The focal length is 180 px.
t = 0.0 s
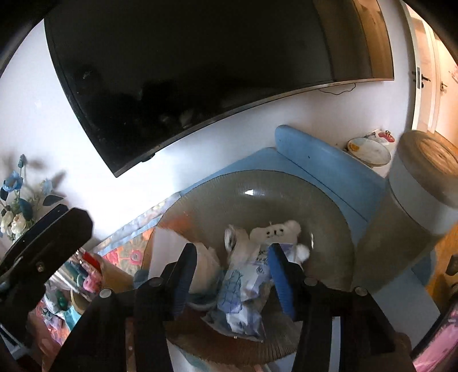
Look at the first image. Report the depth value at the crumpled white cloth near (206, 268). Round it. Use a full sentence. Measured from the camera, the crumpled white cloth near (206, 268) is 23 centimetres away.
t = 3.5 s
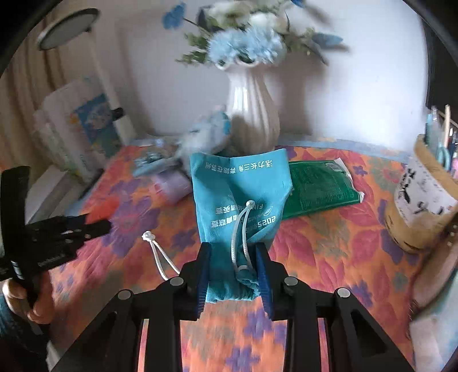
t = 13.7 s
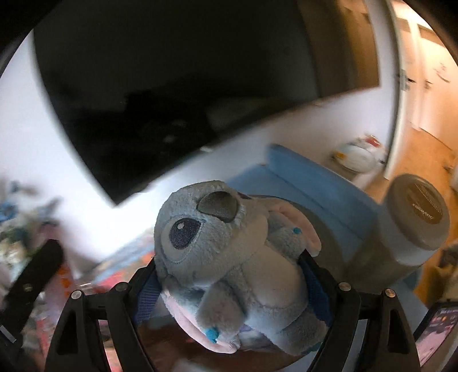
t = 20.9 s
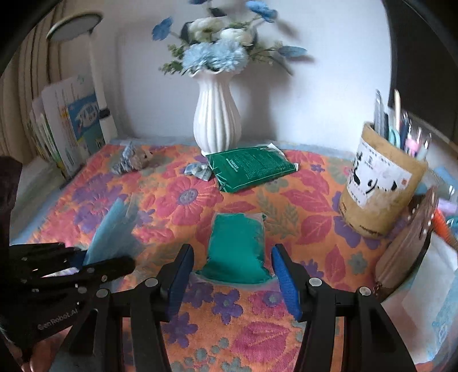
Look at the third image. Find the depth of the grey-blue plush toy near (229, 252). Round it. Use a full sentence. The distance between the camera and the grey-blue plush toy near (229, 252) comes out to 10 centimetres.
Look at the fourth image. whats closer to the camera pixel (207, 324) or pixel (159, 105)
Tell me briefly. Depth-wise, of pixel (207, 324) and pixel (159, 105), the nearer is pixel (207, 324).
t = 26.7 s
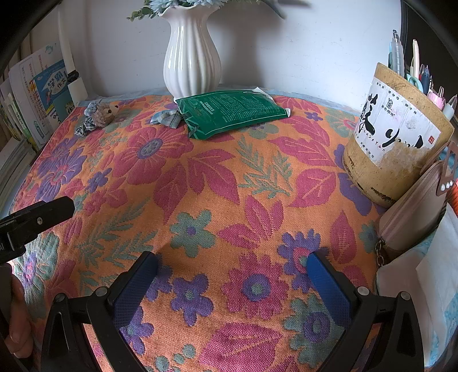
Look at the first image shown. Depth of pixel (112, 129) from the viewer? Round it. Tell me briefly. The distance between the lens and pixel (112, 129) is 21 centimetres.
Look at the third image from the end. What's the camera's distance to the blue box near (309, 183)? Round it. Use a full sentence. Along the camera's viewing axis, the blue box near (309, 183) is 38 centimetres out.
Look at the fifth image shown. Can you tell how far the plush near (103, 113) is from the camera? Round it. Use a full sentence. From the lens, the plush near (103, 113) is about 20 centimetres away.
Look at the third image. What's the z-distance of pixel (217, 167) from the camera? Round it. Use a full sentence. Seen from the camera, pixel (217, 167) lies at a depth of 44 centimetres.
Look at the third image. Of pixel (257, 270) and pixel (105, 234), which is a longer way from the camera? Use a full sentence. Of pixel (257, 270) and pixel (105, 234), the more remote from the camera is pixel (105, 234).
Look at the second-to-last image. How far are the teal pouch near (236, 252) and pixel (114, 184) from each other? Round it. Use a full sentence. Pixel (114, 184) lies at a distance from the teal pouch near (236, 252) of about 29 centimetres.
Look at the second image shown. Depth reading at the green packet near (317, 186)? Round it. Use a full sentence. From the lens, the green packet near (317, 186) is about 21 centimetres away.
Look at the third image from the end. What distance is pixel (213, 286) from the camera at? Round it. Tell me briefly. The depth of pixel (213, 286) is 9 centimetres.
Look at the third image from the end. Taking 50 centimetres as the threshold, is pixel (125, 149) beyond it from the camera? no
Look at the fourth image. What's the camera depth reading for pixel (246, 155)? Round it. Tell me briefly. In camera coordinates, pixel (246, 155) has a depth of 29 centimetres.
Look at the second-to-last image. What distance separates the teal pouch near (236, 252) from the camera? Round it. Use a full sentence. In camera coordinates, the teal pouch near (236, 252) has a depth of 11 centimetres.
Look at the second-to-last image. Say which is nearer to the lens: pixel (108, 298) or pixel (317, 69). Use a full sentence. Looking at pixel (108, 298) and pixel (317, 69), the camera sits closer to pixel (108, 298).
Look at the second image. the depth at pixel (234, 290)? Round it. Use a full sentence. Judging by eye, pixel (234, 290) is 11 centimetres from the camera.
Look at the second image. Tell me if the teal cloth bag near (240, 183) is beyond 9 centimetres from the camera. yes
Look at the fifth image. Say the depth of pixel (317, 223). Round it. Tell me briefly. Looking through the camera, pixel (317, 223) is about 12 centimetres away.
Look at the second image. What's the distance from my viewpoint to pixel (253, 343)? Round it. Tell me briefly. The depth of pixel (253, 343) is 12 centimetres.
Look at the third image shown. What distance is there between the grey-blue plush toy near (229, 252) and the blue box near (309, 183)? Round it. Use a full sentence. A string stretched from the grey-blue plush toy near (229, 252) to the blue box near (309, 183) would measure 35 centimetres.
